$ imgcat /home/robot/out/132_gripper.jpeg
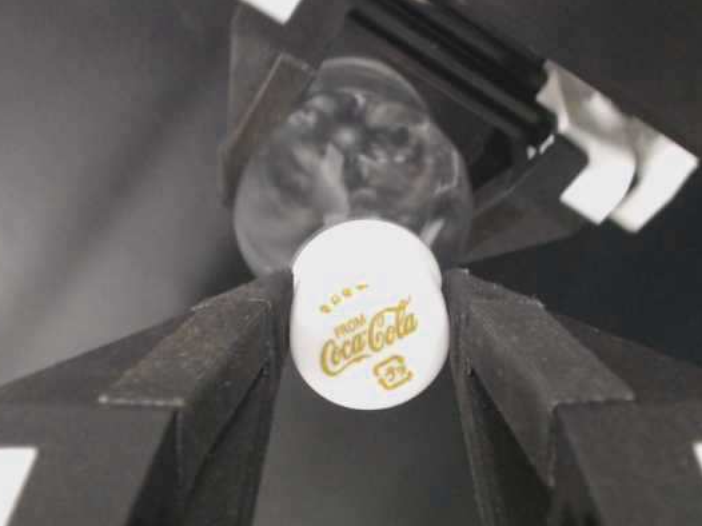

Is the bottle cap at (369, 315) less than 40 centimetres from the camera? Yes
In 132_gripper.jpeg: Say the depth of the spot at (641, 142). 23.6 centimetres
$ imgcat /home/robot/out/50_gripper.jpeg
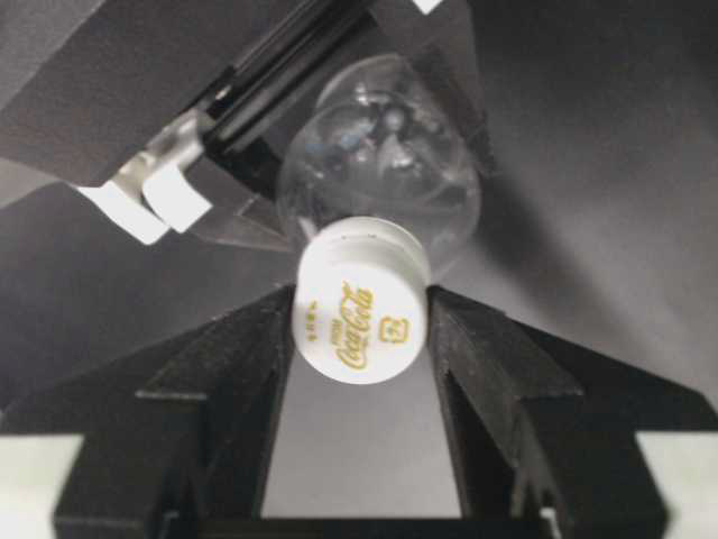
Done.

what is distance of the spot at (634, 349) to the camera 38.1 centimetres
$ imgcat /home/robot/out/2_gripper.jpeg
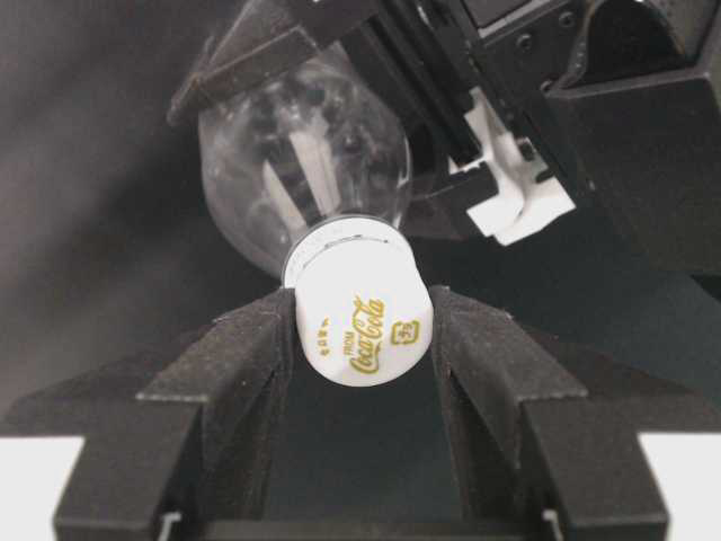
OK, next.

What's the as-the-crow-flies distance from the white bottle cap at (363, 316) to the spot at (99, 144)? 20.4 centimetres
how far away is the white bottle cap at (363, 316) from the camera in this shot 16.7 centimetres
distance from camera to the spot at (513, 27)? 20.5 centimetres
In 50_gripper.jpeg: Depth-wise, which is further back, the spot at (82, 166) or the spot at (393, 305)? The spot at (393, 305)
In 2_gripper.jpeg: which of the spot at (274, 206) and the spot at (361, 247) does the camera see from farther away The spot at (274, 206)
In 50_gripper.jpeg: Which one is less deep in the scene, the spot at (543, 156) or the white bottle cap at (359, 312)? The white bottle cap at (359, 312)
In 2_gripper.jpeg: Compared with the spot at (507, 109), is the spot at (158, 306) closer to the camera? No
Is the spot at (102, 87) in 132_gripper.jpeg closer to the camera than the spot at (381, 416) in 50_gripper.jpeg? Yes
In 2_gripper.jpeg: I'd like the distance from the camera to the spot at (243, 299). 37.9 centimetres
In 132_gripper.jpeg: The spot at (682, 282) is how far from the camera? 37.6 centimetres
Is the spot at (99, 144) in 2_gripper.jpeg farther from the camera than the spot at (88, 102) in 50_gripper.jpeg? Yes
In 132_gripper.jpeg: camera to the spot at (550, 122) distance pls 23.7 centimetres
